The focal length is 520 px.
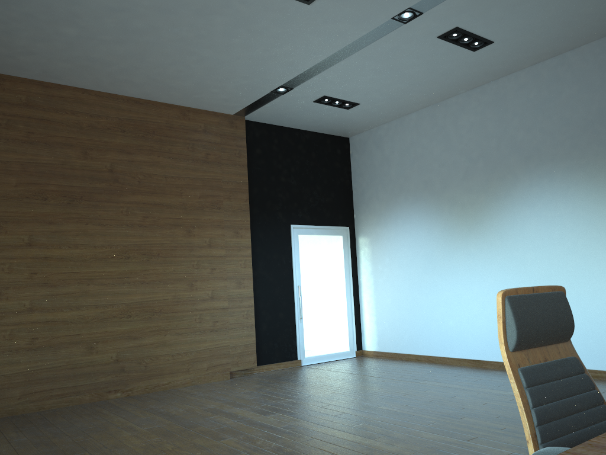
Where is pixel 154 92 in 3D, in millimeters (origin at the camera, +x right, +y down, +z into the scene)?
(-1857, -1990, 6567)

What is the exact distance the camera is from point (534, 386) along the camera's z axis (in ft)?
5.59

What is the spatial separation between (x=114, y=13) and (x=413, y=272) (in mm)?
5226

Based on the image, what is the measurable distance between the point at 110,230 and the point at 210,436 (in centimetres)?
314

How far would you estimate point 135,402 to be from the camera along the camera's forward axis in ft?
19.3

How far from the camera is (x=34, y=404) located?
223 inches

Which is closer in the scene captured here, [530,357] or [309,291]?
[530,357]

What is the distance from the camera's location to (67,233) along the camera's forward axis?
6059mm

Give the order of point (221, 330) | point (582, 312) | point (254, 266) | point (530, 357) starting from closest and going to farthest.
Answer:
point (530, 357)
point (582, 312)
point (221, 330)
point (254, 266)

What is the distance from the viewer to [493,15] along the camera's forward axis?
16.8 feet

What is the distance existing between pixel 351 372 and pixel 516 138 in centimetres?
369

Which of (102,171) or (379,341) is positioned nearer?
(102,171)

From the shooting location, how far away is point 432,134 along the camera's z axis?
759 cm

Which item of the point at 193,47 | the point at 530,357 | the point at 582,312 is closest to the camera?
the point at 530,357

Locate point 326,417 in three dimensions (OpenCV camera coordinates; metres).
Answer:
(0.21, 1.49, 4.70)

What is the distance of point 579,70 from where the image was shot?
5928 mm

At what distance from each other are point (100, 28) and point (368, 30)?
259 centimetres

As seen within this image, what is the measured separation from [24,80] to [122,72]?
3.65 feet

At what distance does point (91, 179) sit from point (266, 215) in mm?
2549

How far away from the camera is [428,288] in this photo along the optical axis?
301 inches

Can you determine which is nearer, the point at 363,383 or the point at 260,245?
the point at 363,383

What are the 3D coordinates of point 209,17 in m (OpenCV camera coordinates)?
(-0.86, -2.17, 4.86)

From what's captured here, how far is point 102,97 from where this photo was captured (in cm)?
644
